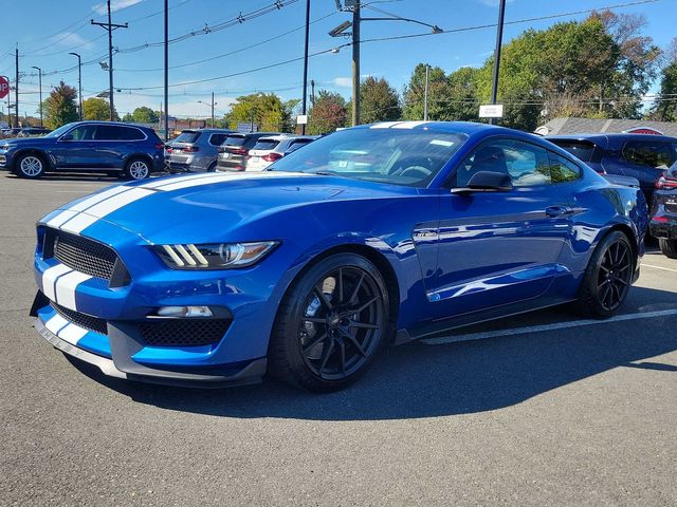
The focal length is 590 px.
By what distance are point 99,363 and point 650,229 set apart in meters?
7.70

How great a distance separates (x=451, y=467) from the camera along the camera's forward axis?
256 cm

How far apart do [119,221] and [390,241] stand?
145 cm

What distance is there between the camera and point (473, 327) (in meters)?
4.65

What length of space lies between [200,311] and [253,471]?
753mm

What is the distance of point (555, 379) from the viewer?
3646 millimetres

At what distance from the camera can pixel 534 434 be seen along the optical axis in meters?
2.90

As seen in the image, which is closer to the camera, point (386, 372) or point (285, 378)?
point (285, 378)

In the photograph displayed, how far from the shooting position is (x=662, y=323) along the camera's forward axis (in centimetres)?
503

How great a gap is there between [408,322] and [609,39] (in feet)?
272

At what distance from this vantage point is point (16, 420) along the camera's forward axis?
8.94 ft

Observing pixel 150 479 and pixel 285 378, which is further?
pixel 285 378

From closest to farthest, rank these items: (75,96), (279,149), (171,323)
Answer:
(171,323) < (279,149) < (75,96)

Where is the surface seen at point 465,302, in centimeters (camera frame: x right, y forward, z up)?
(82, 380, -32)

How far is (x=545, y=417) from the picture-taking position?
10.2 feet

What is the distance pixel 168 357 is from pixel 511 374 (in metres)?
2.12

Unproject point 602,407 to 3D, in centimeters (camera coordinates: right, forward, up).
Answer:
(147, 328, -86)

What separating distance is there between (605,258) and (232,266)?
3604 mm

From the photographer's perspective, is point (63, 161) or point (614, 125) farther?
point (614, 125)

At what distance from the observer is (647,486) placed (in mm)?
2498

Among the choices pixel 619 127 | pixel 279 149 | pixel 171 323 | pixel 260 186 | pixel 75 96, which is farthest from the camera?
pixel 75 96

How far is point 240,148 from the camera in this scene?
16.4 meters

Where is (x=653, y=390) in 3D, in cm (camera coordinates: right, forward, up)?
(192, 358, -84)
